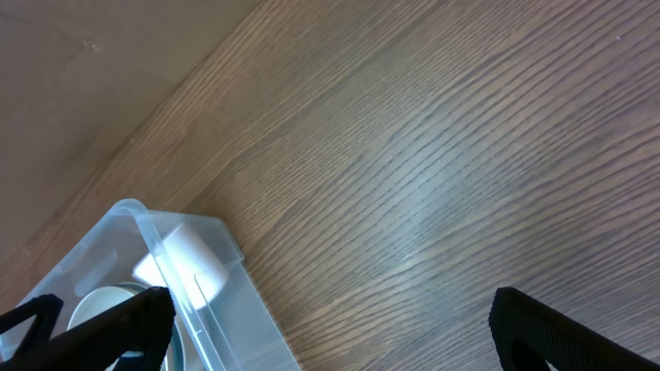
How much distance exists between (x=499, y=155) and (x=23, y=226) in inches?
29.70

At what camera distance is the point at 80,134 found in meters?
0.483

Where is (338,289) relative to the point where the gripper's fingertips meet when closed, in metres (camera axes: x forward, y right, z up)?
(0.287, 0.014, -0.085)

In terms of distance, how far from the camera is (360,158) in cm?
38.1

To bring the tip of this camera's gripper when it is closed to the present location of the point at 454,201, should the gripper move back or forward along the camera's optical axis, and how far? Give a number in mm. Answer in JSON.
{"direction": "forward", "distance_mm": 244}

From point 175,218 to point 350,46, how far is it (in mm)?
284

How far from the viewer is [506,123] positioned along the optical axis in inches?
12.75

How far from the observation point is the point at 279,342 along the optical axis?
1.316 feet

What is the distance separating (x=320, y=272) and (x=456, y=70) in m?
0.267

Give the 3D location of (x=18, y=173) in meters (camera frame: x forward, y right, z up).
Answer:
(0.484, -0.452, 0.015)

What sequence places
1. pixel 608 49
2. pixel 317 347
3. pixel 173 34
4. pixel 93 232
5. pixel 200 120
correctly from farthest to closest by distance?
pixel 200 120 → pixel 173 34 → pixel 317 347 → pixel 93 232 → pixel 608 49

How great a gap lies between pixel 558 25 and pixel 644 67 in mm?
78

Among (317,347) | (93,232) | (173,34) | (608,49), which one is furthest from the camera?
(173,34)

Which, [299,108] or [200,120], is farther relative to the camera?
[200,120]

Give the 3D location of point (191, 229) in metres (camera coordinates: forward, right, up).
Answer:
(0.389, -0.158, -0.053)

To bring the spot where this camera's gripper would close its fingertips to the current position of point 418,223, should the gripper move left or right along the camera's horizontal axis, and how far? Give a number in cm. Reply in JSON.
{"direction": "right", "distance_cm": 9.6}

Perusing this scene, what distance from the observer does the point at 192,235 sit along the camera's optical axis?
0.382m

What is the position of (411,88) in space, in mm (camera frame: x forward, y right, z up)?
(362, 92, 104)

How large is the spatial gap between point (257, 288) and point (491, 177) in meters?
0.302

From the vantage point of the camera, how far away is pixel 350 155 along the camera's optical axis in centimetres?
38.6

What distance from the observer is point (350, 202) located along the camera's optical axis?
38.2cm

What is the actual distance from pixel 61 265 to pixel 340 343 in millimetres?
323

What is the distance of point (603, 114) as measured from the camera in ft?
0.965

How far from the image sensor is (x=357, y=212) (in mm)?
378

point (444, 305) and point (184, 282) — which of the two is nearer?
point (184, 282)

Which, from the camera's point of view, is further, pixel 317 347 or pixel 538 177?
pixel 317 347

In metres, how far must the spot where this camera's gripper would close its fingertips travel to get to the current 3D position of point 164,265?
0.260
